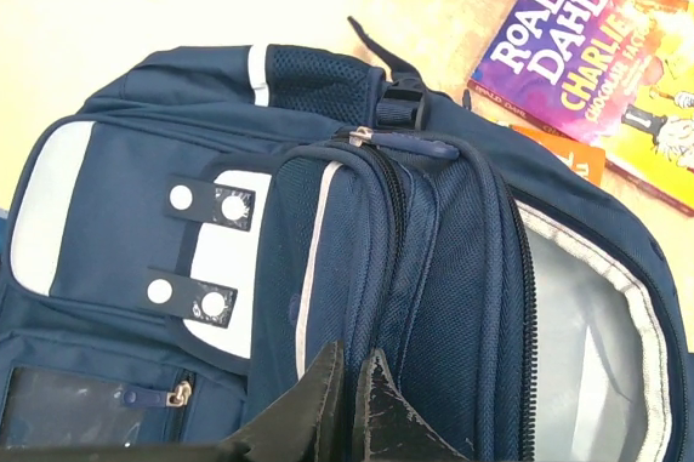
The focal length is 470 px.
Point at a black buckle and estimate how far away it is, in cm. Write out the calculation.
Location: (403, 106)
Opposite edges: (377, 103), (427, 103)
Apparent span = 427 - 377 = 50 px
True span: about 3.0 cm
Depth = focal length * true span / apparent span = 470 * 3.0 / 50 = 28.2 cm
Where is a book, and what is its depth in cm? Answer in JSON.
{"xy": [635, 73], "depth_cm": 34.2}
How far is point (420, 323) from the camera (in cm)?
14.9
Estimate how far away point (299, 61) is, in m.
0.293
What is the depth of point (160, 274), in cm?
28.0
